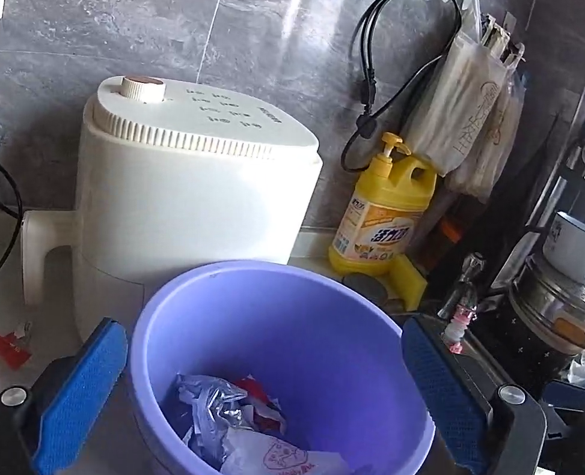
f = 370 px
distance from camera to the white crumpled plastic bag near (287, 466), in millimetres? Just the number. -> 240
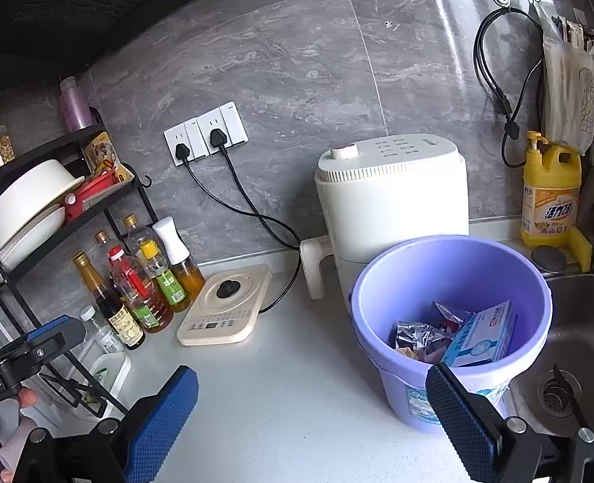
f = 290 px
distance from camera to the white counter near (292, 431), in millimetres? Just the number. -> 313
